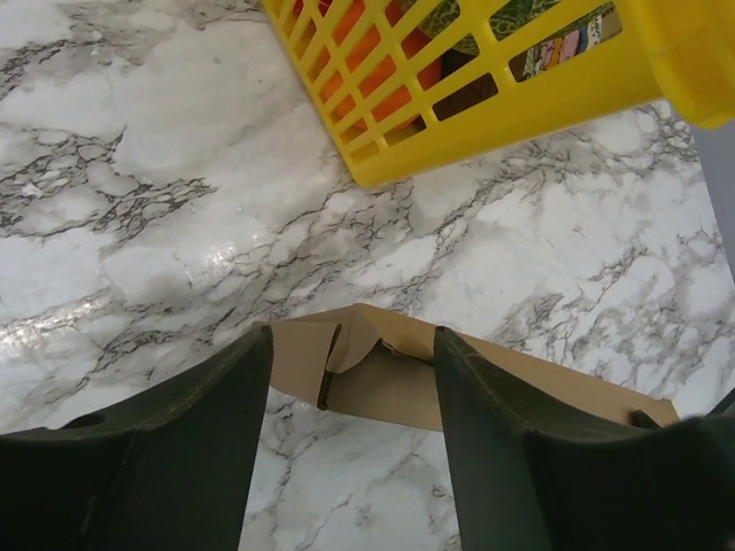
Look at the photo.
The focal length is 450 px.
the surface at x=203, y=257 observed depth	267 mm
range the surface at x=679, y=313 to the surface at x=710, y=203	157 mm
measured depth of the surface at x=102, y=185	245 mm
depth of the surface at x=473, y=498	93 mm
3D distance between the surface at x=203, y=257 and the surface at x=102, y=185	66 mm
